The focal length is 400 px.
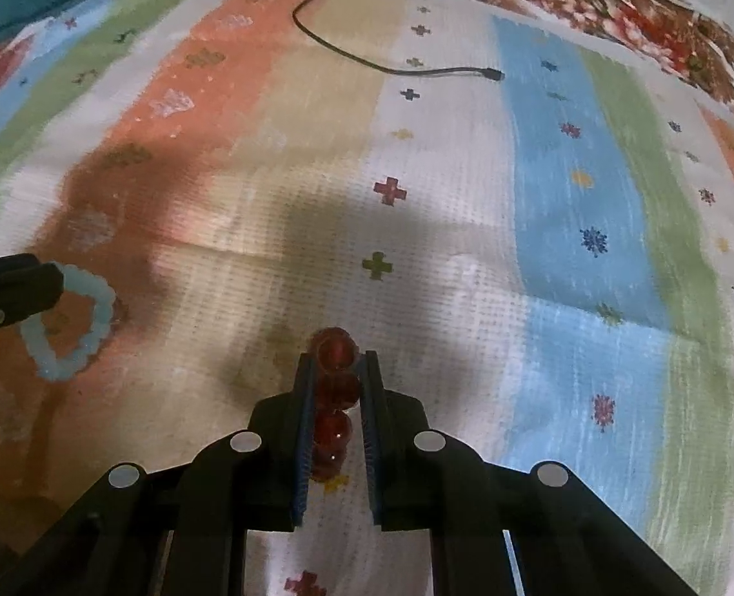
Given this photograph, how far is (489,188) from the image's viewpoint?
0.245 metres

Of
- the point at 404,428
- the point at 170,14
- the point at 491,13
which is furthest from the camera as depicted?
the point at 491,13

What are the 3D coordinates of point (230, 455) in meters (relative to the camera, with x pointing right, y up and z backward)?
(-0.026, -0.032, -0.071)

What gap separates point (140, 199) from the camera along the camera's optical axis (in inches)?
8.66

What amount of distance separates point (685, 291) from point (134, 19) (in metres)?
0.621

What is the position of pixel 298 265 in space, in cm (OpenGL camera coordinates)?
(-3.7, 1.8, -21.1)

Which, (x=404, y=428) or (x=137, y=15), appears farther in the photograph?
(x=137, y=15)

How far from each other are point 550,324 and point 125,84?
38.3 centimetres

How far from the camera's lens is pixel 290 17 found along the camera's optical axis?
325mm

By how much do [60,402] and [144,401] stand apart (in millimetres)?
54

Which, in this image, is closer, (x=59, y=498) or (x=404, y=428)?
(x=404, y=428)

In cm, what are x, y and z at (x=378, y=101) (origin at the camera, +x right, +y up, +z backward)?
(1.0, 14.9, -27.5)

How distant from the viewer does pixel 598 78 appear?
1.118 feet

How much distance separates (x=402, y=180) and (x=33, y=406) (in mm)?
260

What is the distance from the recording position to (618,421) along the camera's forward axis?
184 millimetres

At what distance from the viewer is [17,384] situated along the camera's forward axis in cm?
15.6

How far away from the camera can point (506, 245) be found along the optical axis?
0.747 feet

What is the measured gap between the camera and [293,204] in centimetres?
22.6

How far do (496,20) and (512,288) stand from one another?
37.0 centimetres

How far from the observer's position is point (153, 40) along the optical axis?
0.303 meters

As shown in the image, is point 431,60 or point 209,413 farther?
point 431,60

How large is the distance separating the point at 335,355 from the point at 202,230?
0.139m

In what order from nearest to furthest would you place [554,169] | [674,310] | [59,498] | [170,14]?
[59,498], [674,310], [554,169], [170,14]
